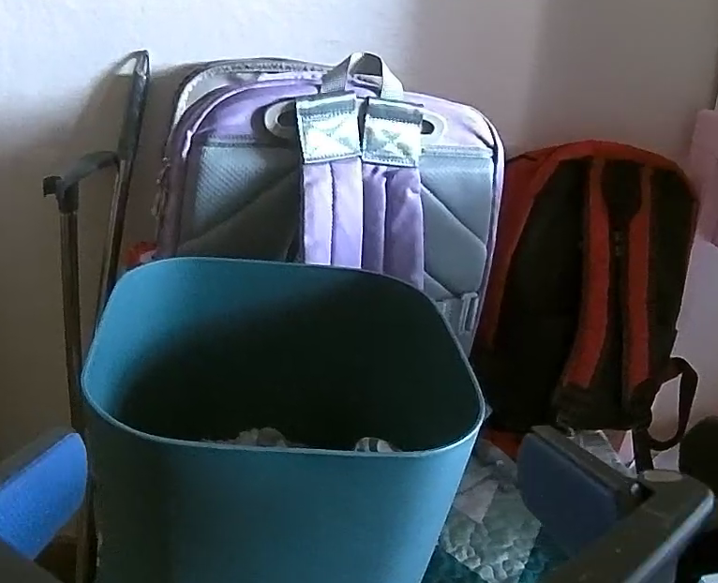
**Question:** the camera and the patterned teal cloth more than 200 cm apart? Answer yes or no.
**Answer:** No.

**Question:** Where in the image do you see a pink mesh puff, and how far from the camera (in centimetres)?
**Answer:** Not in view.

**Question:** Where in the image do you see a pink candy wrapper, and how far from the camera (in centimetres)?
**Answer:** Not found.

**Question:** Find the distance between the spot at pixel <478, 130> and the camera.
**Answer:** About 59.7 cm.

